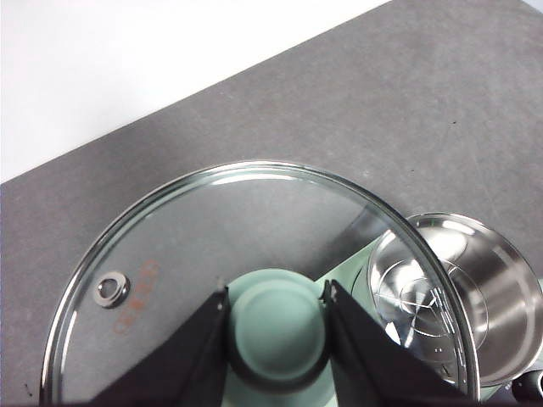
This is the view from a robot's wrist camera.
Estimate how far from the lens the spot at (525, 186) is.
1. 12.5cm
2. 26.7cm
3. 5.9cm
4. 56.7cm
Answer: 4
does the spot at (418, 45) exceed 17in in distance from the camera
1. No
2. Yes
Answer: 2
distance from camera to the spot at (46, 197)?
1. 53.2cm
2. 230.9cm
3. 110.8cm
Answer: 1
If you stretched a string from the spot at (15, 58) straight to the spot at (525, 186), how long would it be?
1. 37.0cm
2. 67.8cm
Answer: 2
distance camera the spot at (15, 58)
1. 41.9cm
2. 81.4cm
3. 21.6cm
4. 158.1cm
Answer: 1
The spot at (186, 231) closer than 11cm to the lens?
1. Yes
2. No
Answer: 2
